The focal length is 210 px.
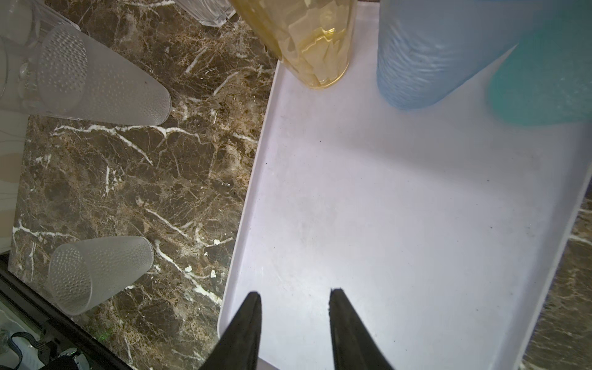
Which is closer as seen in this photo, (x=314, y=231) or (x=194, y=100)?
(x=314, y=231)

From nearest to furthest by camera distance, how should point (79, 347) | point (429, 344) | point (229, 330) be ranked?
1. point (229, 330)
2. point (429, 344)
3. point (79, 347)

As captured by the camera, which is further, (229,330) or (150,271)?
(150,271)

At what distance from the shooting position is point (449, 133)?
187mm

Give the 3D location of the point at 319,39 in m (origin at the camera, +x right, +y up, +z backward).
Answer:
(0.015, 0.084, -0.129)

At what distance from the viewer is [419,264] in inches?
7.69

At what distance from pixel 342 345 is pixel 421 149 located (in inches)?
7.02

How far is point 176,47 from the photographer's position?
0.276m

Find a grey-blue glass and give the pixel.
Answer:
[429,54]

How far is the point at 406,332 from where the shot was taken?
200 millimetres

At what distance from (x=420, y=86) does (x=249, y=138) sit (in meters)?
0.177

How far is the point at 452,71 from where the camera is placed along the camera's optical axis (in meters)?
0.111

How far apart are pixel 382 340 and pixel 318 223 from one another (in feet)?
0.407

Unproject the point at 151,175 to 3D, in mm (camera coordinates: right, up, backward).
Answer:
(-203, 10, -292)

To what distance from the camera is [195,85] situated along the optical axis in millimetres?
269

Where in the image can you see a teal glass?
(551,86)

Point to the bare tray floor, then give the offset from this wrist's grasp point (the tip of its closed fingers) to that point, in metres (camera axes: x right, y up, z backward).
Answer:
(400, 208), offset (0.101, 0.028, -0.105)

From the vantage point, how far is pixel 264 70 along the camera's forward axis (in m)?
0.241

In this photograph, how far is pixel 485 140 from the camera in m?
0.179

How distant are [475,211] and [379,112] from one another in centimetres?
11.9
